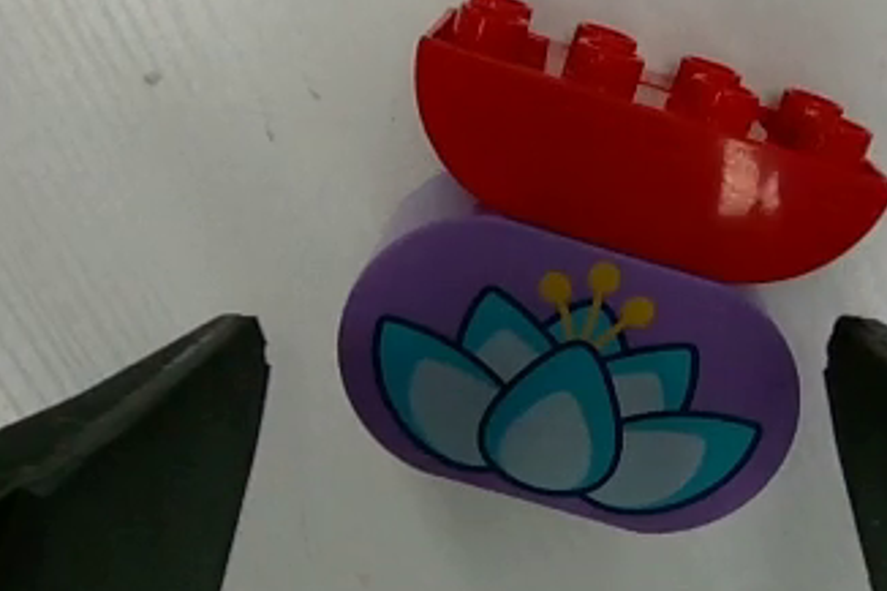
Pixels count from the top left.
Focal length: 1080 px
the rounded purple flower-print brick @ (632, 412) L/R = right
